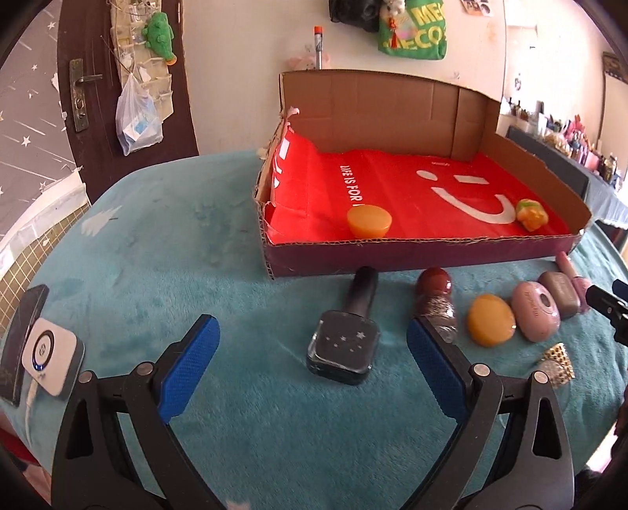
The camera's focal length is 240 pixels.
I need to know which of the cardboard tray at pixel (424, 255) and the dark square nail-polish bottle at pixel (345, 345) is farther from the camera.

The cardboard tray sits farther back.

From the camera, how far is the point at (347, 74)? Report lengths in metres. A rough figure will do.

Roughly 0.28 m.

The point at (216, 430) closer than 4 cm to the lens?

No

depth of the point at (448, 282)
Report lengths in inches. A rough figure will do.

It's roughly 5 in from the lens.

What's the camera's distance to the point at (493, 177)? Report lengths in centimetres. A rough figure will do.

It's roughly 30 cm from the lens.

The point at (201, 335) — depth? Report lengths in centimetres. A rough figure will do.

The depth is 9 cm.

